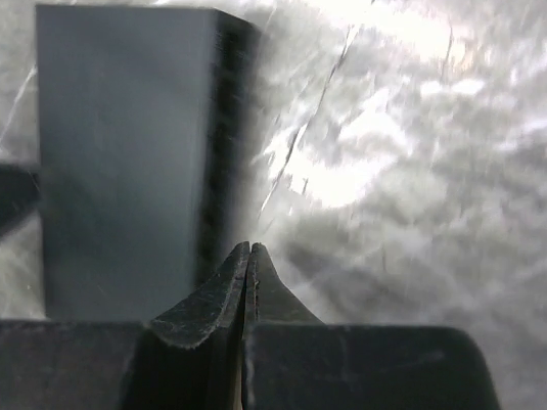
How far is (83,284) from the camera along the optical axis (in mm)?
191

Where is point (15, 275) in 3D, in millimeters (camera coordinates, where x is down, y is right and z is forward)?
(49, -179, 272)

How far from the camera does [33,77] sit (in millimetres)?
223

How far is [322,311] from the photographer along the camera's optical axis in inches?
6.31

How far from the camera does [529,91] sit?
0.115 meters

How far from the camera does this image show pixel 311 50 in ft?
0.471

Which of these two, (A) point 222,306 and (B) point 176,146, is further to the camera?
(B) point 176,146

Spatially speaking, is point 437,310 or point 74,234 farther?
point 74,234

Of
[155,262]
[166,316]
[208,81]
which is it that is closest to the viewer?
[166,316]

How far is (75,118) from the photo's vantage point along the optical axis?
6.71 inches

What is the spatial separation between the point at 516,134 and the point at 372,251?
0.192 ft

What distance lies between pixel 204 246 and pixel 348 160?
0.067m

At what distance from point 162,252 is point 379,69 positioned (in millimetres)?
104

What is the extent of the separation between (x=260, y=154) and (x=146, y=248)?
0.195 ft

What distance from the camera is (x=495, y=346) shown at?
0.132m

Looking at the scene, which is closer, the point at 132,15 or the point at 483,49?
the point at 483,49

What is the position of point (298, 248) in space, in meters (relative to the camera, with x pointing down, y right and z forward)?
(0.018, 0.010, 0.161)

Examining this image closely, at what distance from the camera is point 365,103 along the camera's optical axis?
0.452 feet

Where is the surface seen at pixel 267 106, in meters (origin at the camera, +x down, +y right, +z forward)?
(-0.038, -0.002, 0.156)

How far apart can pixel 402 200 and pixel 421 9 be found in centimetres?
6.1

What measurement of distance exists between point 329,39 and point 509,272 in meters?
0.096

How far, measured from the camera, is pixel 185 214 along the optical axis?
0.151 meters

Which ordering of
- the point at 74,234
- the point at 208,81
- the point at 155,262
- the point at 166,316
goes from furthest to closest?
the point at 74,234
the point at 155,262
the point at 208,81
the point at 166,316
